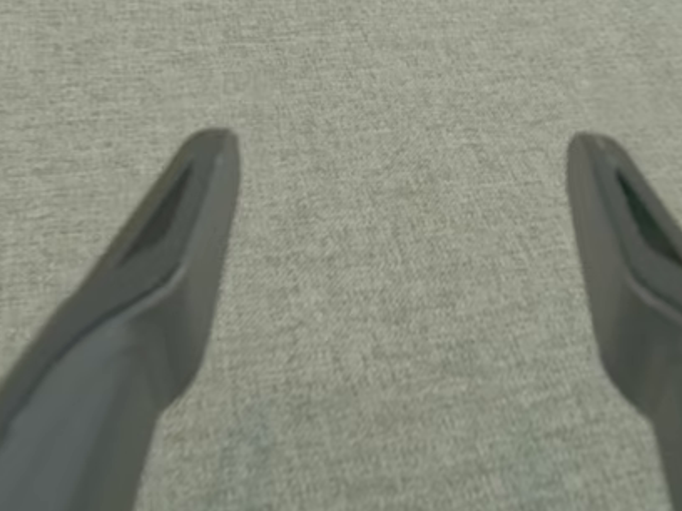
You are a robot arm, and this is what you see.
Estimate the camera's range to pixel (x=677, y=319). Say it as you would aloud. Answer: eight centimetres
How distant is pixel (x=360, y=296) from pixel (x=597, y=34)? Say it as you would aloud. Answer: twelve centimetres
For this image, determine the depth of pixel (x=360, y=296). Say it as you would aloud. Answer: sixteen centimetres
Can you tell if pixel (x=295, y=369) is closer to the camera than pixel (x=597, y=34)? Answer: yes
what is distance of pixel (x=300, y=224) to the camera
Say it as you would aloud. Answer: seventeen centimetres
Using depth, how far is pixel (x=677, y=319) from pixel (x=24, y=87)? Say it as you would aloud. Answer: sixteen centimetres
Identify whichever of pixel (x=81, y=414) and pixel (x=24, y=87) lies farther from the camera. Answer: pixel (x=24, y=87)
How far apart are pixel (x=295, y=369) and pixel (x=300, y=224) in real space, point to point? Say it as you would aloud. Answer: three centimetres
